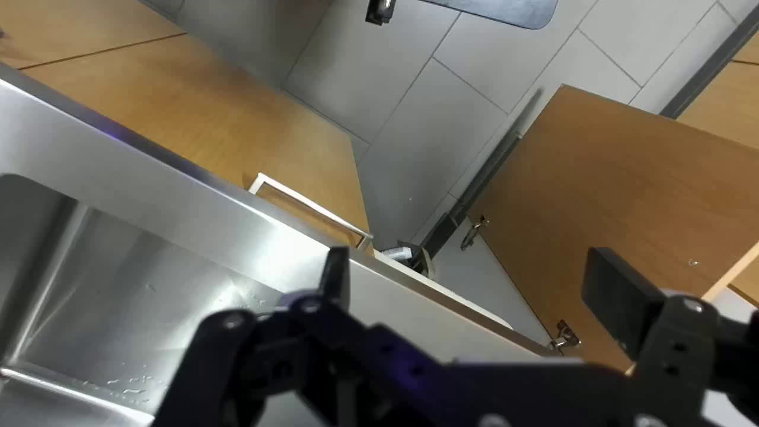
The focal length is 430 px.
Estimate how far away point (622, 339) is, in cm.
13.3
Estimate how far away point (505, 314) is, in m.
1.041
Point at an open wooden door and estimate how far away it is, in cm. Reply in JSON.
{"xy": [622, 196], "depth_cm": 88.8}
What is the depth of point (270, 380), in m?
0.114
